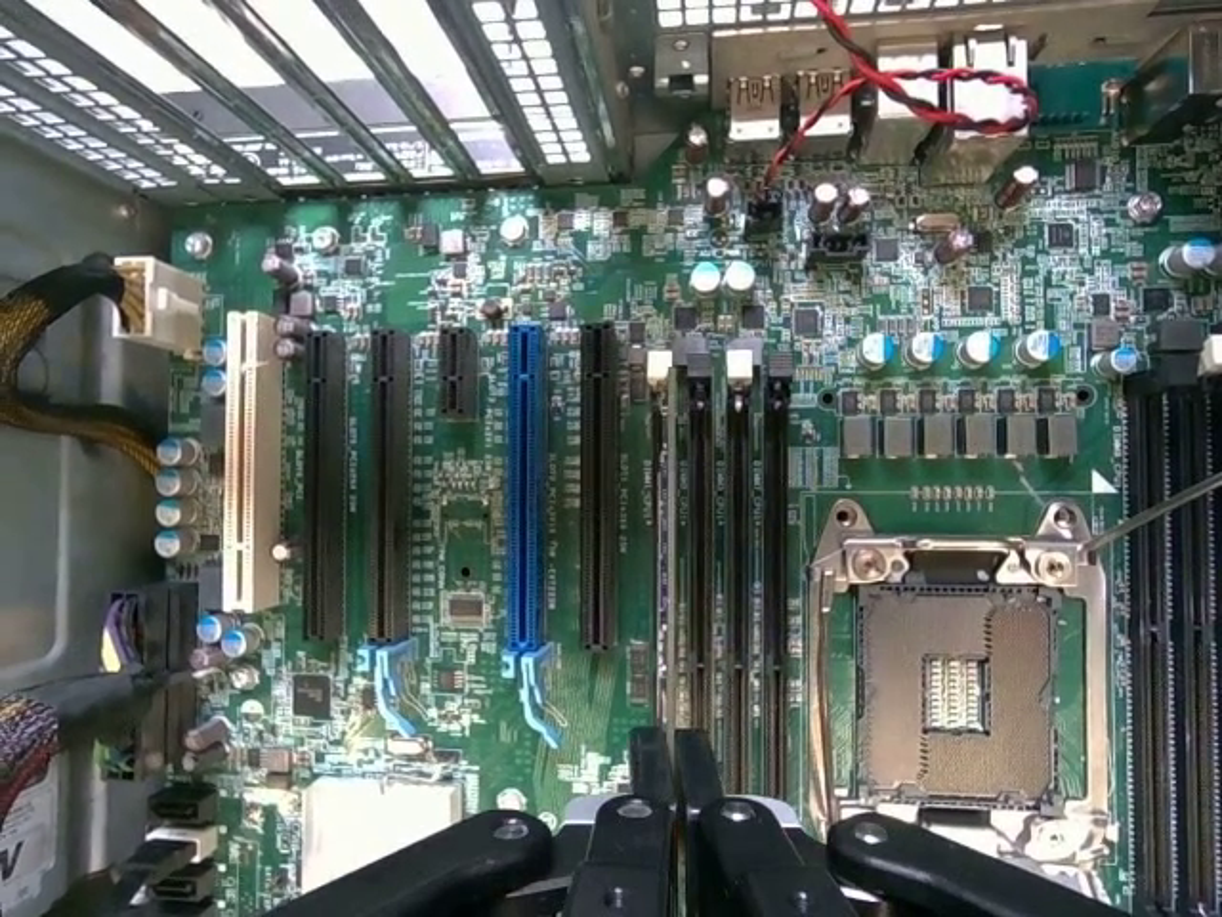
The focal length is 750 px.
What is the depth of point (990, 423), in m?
0.198
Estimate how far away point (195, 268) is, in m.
0.232
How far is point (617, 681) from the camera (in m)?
0.213
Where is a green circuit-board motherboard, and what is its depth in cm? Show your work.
Location: (944, 686)
Edge pixels: (276, 519), (1124, 509)
Size in pixels = √((1124 - 276)² + (519 - 509)²) = 848 px
Physical size ≈ 23.8 cm
Distance from the camera = focal length × physical size / size in pixels = 750 × 23.8 / 848 = 21.0 cm
